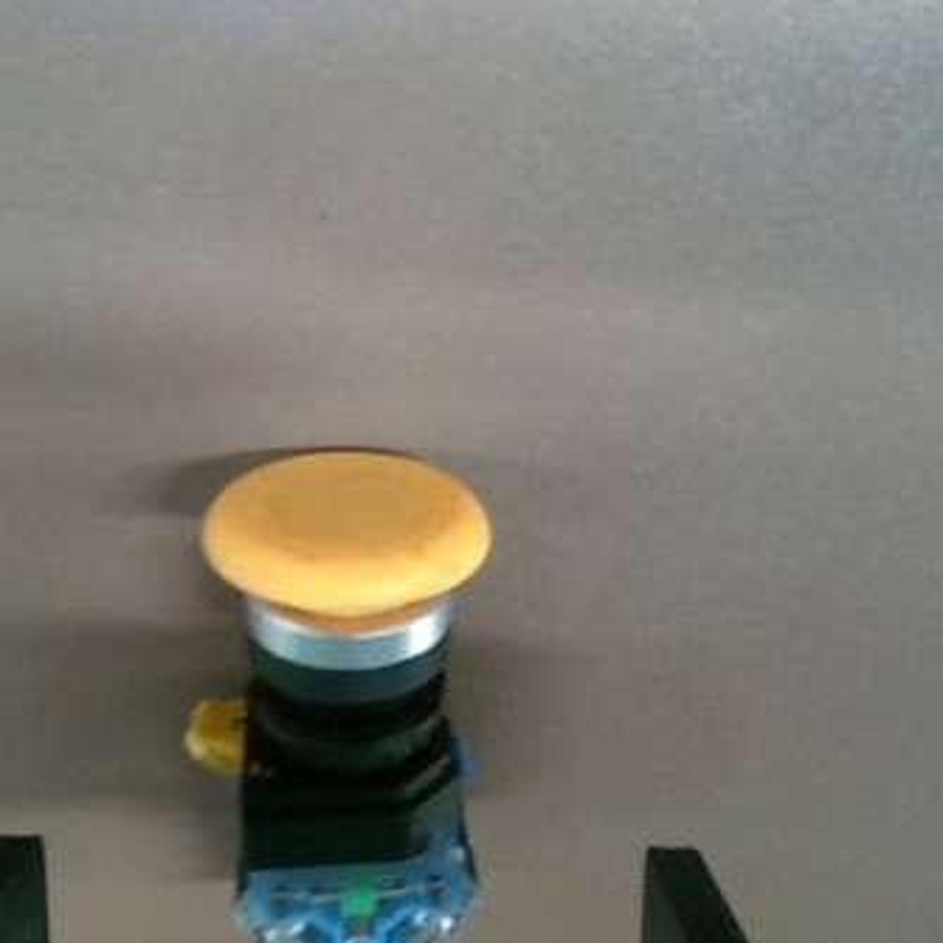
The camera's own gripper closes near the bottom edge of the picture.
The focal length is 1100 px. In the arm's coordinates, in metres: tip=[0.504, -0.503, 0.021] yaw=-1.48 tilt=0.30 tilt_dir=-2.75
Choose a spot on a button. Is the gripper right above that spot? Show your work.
Button: pixel (347, 710)
Where the gripper would land: (345, 914)
Error right in the picture: about 0.002 m
Error up in the picture: about 0.036 m
Picture right, in the arm's axes = (cos(yaw), sin(yaw)) = (cos(-1.48), sin(-1.48)) = (0.091, -0.996)
Picture up, in the arm's axes = (-sin(yaw), cos(yaw)) = (0.996, 0.091)
Move = error right * picture right + error up * picture up = 0.002 * (0.091, -0.996) + 0.036 * (0.996, 0.091) = (0.036, 0.001) m
Target = tip + move = (0.504, -0.503) + (0.036, 0.001) = (0.540, -0.502) m
Distance to move = sqrt(0.036^2 + 0.001^2) = 0.036 m
Lined up (within 0.02 m)? 0.036 >= 0.02, so no
